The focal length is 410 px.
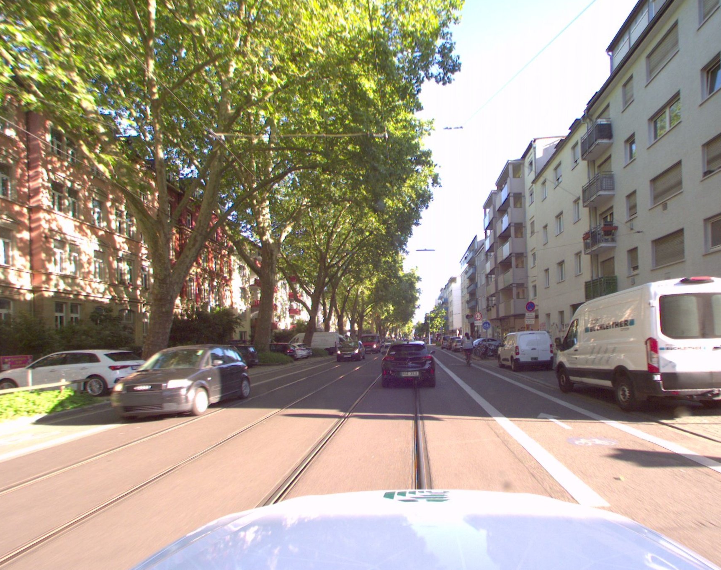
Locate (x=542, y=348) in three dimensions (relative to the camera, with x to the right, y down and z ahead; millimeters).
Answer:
(8153, 2750, 16926)

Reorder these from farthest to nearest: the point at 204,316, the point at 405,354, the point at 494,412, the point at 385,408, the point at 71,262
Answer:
the point at 204,316 → the point at 71,262 → the point at 405,354 → the point at 385,408 → the point at 494,412

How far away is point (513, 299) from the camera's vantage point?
1410 inches

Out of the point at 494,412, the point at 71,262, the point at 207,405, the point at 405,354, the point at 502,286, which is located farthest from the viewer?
the point at 502,286

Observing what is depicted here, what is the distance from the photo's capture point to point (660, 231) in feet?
53.3

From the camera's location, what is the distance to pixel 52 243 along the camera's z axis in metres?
26.7

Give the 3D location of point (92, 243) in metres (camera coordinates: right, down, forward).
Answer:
(-17.09, -2.40, 29.46)

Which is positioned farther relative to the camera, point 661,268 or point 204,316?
point 204,316

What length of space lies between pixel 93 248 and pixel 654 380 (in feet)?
106

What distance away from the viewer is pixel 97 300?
96.1 feet

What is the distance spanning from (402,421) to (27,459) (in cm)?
555

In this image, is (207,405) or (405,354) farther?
(405,354)

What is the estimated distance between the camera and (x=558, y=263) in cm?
2815

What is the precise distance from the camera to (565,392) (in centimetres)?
1046

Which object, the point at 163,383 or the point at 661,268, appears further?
the point at 661,268

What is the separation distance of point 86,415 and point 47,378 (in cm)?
412

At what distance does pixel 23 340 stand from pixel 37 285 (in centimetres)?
518

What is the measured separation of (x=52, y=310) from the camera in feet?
84.8

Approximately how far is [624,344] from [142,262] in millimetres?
35747

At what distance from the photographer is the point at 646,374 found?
6.76 meters

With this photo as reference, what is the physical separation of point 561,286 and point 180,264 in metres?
23.4

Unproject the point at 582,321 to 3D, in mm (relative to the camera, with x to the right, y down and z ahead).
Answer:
(5629, 883, 9566)

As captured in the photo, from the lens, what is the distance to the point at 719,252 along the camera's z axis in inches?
504
